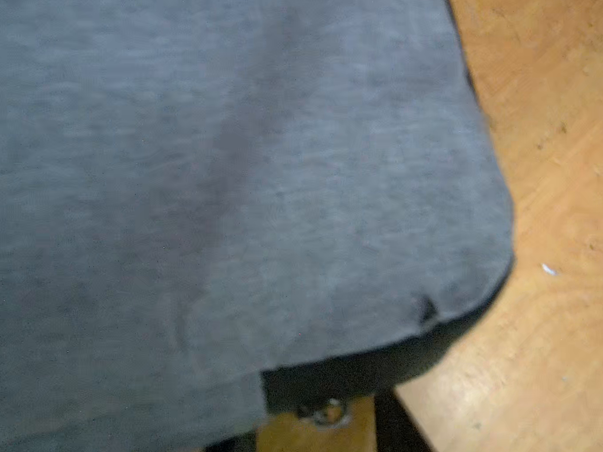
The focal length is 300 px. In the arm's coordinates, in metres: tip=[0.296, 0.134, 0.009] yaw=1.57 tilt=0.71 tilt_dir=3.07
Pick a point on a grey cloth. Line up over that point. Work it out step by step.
Grey cloth: pixel (191, 182)
Where the gripper would land: (304, 394)
Gap right in the image ≈ -0.032 m
Gap up in the image ≈ 0.055 m
Image right, in the arm's axes = (cos(yaw), sin(yaw)) = (cos(1.57), sin(1.57)) = (0.001, 1.000)
Image up, in the arm's axes = (-sin(yaw), cos(yaw)) = (-1.000, 0.001)
Move = gap right × image right + gap up × image up = -0.032 × (0.001, 1.000) + 0.055 × (-1.000, 0.001) = (-0.055, -0.032) m
Target = tip + move = (0.296, 0.134) + (-0.055, -0.032) = (0.241, 0.102) m
Length of the move = √((-0.055)² + (-0.032)²) = 0.064 m
Lined up to begin with (within 0.02 m)? 0.064 ≥ 0.02, so no
